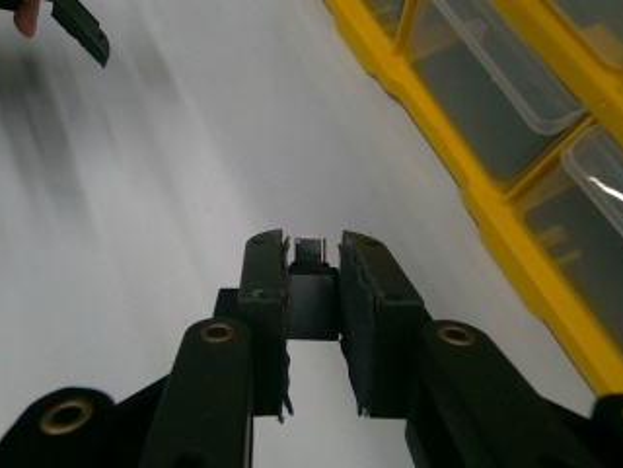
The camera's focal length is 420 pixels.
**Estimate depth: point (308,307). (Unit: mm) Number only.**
93

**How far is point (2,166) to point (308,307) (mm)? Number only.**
293

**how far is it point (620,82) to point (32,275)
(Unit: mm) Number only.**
314

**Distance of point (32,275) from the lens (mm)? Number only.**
254

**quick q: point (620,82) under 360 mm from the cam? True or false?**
True.

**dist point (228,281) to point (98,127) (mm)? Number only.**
152

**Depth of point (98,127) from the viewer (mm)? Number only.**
291

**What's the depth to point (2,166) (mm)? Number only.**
278

